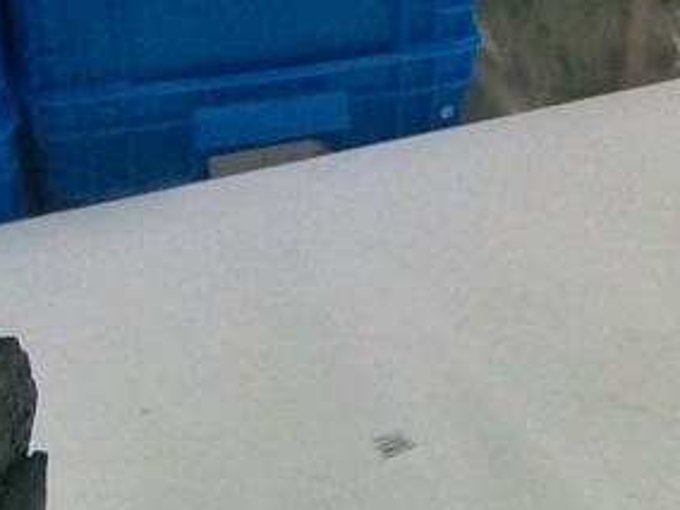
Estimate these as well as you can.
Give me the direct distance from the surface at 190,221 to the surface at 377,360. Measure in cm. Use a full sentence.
A straight line from the surface at 190,221 to the surface at 377,360 would be 16.1 cm long.
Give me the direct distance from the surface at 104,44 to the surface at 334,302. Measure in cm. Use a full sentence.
A straight line from the surface at 104,44 to the surface at 334,302 would be 22.0 cm long.
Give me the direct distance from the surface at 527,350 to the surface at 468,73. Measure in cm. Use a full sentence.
A straight line from the surface at 527,350 to the surface at 468,73 would be 26.8 cm long.
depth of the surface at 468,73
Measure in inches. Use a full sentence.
The surface at 468,73 appears at a camera distance of 26.8 in.
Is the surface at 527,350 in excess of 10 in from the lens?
yes
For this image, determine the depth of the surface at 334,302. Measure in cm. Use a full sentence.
The estimated depth of the surface at 334,302 from the camera is 51.0 cm.
